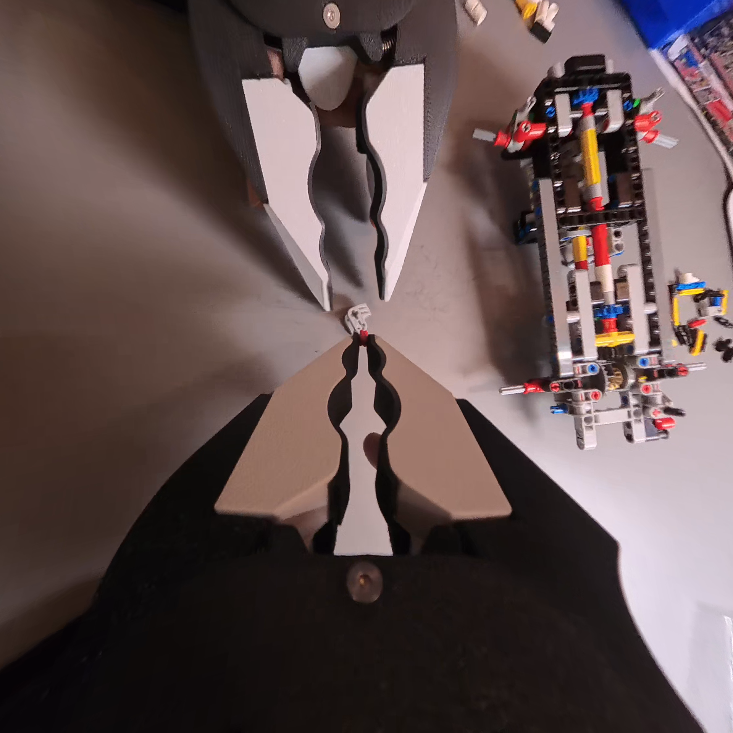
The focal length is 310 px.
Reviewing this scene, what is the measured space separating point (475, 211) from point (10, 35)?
0.916 feet

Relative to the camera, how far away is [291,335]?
18.3cm

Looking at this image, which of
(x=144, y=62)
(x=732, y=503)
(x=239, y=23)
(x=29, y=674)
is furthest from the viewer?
(x=732, y=503)

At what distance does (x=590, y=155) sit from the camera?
0.598 ft

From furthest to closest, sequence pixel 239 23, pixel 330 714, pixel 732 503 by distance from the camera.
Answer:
pixel 732 503 → pixel 239 23 → pixel 330 714

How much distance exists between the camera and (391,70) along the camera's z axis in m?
0.118

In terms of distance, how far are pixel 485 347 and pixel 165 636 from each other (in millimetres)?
210

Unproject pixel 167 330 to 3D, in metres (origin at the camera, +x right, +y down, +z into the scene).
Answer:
(-0.109, -0.020, 0.167)

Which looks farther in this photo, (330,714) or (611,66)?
(611,66)

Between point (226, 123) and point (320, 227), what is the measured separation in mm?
50

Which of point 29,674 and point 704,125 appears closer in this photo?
point 29,674

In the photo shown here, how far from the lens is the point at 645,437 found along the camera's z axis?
0.193 m

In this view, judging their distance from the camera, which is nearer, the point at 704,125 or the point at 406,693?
the point at 406,693

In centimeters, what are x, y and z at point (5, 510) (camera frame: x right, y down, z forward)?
(-16.9, 6.7, 14.4)

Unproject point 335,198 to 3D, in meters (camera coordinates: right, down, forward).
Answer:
(-0.020, -0.108, 0.198)

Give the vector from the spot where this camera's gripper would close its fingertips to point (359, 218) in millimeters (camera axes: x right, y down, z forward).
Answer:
(-5, -82, 48)

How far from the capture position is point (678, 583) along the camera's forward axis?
0.769ft

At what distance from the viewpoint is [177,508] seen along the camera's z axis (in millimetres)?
64

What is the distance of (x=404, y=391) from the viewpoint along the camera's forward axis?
0.098 meters

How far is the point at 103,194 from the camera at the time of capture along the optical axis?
0.166 meters

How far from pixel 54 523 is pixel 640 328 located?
331mm

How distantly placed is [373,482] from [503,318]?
144 millimetres

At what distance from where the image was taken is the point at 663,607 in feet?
0.751

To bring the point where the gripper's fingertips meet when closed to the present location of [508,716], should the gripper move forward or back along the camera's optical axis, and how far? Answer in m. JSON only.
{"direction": "back", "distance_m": 0.115}

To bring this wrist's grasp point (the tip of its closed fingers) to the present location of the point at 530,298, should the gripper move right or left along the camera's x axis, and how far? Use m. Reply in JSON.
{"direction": "right", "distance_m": 0.121}

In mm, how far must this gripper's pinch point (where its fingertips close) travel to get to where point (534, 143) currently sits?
166

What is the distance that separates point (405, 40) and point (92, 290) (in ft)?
0.600
